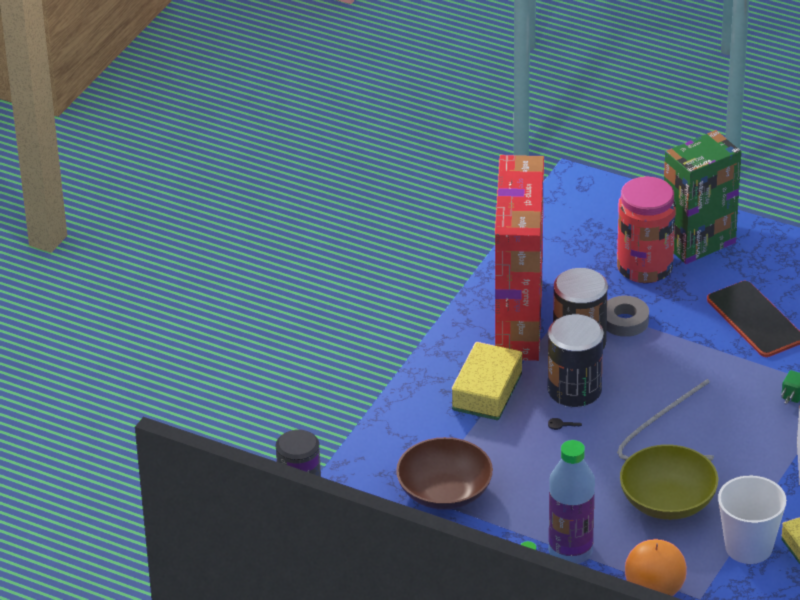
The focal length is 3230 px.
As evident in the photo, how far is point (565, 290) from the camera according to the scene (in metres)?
4.418

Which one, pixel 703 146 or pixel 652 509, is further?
pixel 703 146

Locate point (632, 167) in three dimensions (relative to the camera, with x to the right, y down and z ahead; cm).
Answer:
(42.2, -24.1, 587.4)

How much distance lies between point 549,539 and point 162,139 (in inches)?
78.71

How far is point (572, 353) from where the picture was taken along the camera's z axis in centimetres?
433.1

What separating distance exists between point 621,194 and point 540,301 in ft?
0.646

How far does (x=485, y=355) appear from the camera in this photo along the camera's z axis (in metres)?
4.423

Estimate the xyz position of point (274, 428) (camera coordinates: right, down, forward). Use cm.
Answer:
(-20.8, 21.3, 535.3)

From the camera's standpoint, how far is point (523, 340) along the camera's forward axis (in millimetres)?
4451

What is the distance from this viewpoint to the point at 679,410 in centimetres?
439.0

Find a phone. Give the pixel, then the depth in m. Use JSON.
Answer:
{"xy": [755, 318], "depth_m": 4.522}

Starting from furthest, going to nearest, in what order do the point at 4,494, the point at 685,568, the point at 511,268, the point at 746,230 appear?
the point at 4,494
the point at 746,230
the point at 511,268
the point at 685,568

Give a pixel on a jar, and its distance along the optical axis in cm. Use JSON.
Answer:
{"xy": [646, 230], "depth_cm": 452.9}

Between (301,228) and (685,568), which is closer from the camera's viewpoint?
(685,568)

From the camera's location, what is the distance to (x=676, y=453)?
14.041 ft

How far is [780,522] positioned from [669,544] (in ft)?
0.507

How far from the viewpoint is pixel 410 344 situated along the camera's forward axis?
216.90 inches

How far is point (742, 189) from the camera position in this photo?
581.9cm

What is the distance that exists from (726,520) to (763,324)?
1.542ft
